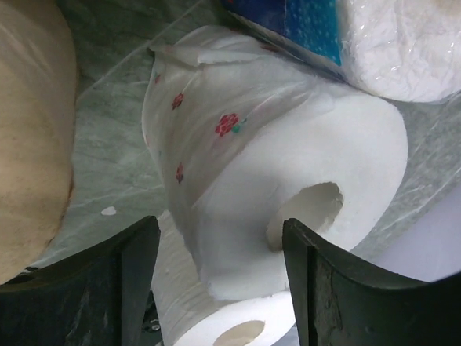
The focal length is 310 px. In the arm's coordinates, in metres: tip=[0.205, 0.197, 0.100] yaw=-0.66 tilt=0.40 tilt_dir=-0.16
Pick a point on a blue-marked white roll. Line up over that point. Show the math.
Blue-marked white roll: at (383, 40)
Going straight down, the gripper lands at: (226, 220)
Gap right in the picture ≈ 0.045 m
Gap up in the picture ≈ 0.083 m
Picture right, in the arm's axes = (cos(yaw), sin(yaw)) = (cos(-0.66), sin(-0.66)) = (0.790, -0.613)
Picture up, in the arm's axes = (-sin(yaw), cos(yaw)) = (0.613, 0.790)
Move = gap right × picture right + gap up × picture up = 0.045 × (0.790, -0.613) + 0.083 × (0.613, 0.790) = (0.086, 0.038) m
Goal = tip + move = (0.205, 0.197) + (0.086, 0.038) = (0.291, 0.235) m
Distance to move = √(0.086² + 0.038²) = 0.094 m
Already lined up (within 0.02 m)? 0.094 ≥ 0.02, so no
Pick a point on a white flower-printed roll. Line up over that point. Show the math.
White flower-printed roll: at (289, 150)
Going straight down, the gripper lands at: (226, 220)
Gap right in the picture ≈ 0.015 m
Gap up in the picture ≈ 0.051 m
Picture right, in the arm's axes = (cos(yaw), sin(yaw)) = (cos(-0.66), sin(-0.66)) = (0.790, -0.613)
Picture up, in the arm's axes = (-sin(yaw), cos(yaw)) = (0.613, 0.790)
Move = gap right × picture right + gap up × picture up = 0.015 × (0.790, -0.613) + 0.051 × (0.613, 0.790) = (0.043, 0.031) m
Goal = tip + move = (0.205, 0.197) + (0.043, 0.031) = (0.248, 0.228) m
Distance to move = √(0.043² + 0.031²) = 0.053 m
Already lined up (within 0.02 m)? 0.053 ≥ 0.02, so no
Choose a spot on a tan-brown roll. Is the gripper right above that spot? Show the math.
Tan-brown roll: at (15, 141)
Going straight down, the gripper lands at: (226, 220)
Gap right in the picture ≈ -0.062 m
Gap up in the picture ≈ 0.067 m
Picture right, in the arm's axes = (cos(yaw), sin(yaw)) = (cos(-0.66), sin(-0.66)) = (0.790, -0.613)
Picture up, in the arm's axes = (-sin(yaw), cos(yaw)) = (0.613, 0.790)
Move = gap right × picture right + gap up × picture up = -0.062 × (0.790, -0.613) + 0.067 × (0.613, 0.790) = (-0.008, 0.091) m
Goal = tip + move = (0.205, 0.197) + (-0.008, 0.091) = (0.197, 0.288) m
Distance to move = √((-0.008)² + 0.091²) = 0.091 m
Lined up (within 0.02 m)? 0.091 ≥ 0.02, so no
